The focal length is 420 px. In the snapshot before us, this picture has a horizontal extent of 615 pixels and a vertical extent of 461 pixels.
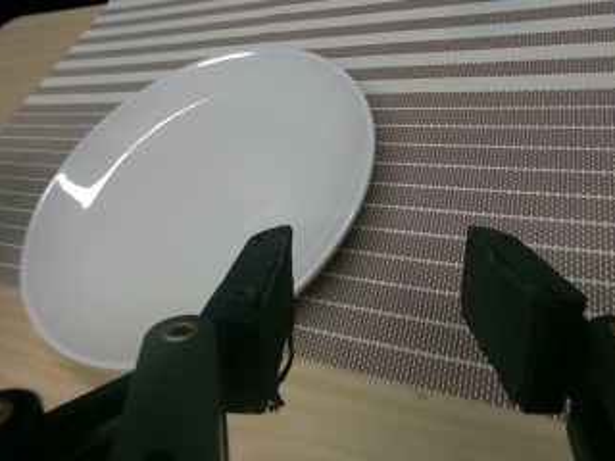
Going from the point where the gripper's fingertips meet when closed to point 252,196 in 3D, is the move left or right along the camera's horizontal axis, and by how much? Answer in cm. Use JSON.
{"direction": "left", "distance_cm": 4.7}

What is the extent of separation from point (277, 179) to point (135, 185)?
0.318 feet

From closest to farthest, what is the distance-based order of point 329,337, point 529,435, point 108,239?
1. point 529,435
2. point 329,337
3. point 108,239

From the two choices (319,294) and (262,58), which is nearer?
(319,294)

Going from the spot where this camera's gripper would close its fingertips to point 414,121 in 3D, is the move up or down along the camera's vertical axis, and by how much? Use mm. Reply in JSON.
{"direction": "up", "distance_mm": 63}

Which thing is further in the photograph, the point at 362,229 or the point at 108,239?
the point at 108,239

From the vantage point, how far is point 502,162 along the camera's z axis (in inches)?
7.21

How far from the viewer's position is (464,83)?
216 millimetres

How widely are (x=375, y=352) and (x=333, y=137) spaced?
113mm

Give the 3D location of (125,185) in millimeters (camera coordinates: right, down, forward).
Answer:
(-111, -28, 266)

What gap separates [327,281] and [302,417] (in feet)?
0.183

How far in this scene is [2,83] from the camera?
0.420 metres

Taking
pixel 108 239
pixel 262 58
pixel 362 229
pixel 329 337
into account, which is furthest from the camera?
pixel 262 58

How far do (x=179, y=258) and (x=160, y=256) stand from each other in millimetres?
13

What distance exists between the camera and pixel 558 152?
176mm

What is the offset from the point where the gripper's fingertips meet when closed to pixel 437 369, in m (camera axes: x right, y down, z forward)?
(0.029, 0.044, 0.037)

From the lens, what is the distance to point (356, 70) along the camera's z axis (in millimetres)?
252

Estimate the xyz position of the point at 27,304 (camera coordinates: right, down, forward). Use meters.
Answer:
(-0.135, 0.036, 0.214)

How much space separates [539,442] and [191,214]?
190 millimetres

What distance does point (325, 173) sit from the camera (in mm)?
209

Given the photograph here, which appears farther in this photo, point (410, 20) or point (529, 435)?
point (410, 20)

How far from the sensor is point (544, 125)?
0.608 feet

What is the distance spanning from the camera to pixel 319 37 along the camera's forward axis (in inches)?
11.13

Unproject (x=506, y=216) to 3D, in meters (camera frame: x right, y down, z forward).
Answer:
(0.084, -0.006, 0.169)

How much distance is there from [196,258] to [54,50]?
334 mm

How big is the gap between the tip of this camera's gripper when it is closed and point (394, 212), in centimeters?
8.3

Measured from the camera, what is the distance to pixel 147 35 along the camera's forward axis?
37.3 centimetres
